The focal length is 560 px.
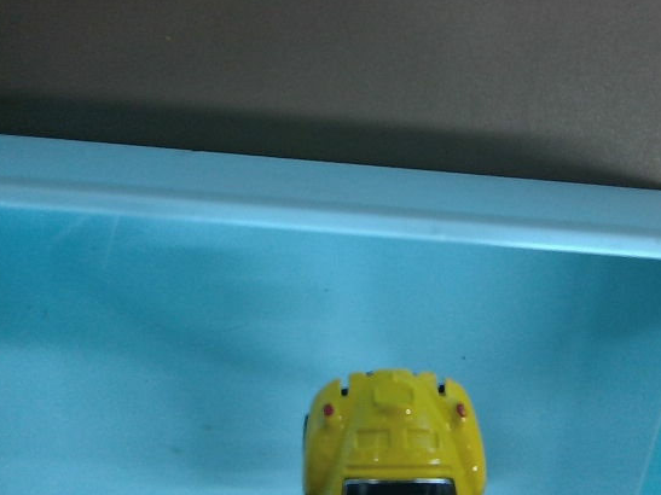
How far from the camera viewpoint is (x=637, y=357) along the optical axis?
236mm

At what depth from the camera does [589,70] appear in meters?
0.198

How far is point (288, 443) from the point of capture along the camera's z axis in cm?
24.7

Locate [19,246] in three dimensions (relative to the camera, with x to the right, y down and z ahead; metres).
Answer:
(-0.120, 0.000, 0.218)

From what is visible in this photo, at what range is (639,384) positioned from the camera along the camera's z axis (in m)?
0.241

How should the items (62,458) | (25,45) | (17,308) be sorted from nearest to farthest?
1. (25,45)
2. (17,308)
3. (62,458)

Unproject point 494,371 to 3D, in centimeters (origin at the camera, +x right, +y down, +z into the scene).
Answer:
(7.0, 5.3, 23.8)

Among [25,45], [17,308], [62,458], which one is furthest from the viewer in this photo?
[62,458]

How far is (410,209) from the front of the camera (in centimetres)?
15.2

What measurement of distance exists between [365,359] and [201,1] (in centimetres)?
15.0

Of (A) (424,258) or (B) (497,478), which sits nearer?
(A) (424,258)

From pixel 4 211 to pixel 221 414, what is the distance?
119mm

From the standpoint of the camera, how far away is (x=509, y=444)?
25.0 cm

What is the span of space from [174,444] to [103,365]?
47mm

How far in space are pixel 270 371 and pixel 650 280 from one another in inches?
6.29

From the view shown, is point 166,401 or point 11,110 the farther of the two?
point 166,401

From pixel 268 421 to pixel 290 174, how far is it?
11.7 cm

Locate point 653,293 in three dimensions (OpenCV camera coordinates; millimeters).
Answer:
(132, 19, 226)

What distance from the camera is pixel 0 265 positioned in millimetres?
220

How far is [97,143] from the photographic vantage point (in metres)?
0.203

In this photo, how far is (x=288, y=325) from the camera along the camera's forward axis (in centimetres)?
22.9

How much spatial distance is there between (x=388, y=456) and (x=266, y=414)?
0.121 meters
